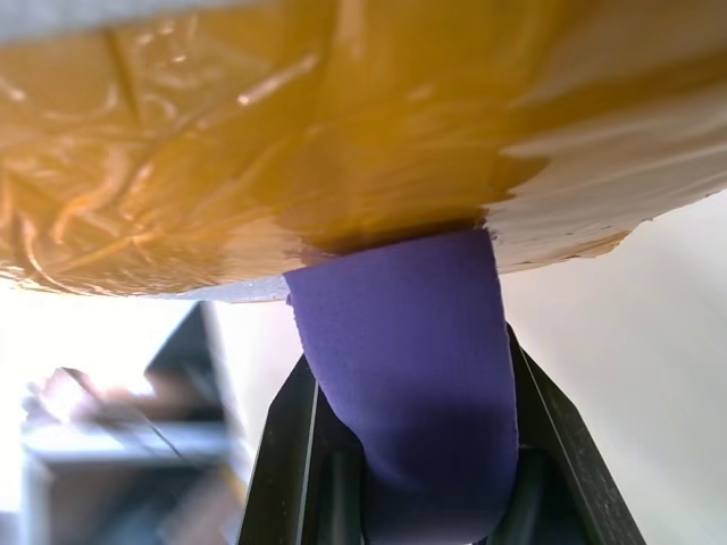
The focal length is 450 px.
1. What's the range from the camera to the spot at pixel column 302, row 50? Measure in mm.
about 35 mm
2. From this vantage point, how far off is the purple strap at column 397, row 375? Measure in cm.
about 5.7 cm
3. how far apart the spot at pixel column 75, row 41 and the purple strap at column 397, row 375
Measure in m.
about 0.046 m
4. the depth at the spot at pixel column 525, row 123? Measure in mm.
about 43 mm
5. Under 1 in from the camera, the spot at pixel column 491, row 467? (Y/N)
N
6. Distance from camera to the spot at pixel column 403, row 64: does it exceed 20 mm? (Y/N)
Y
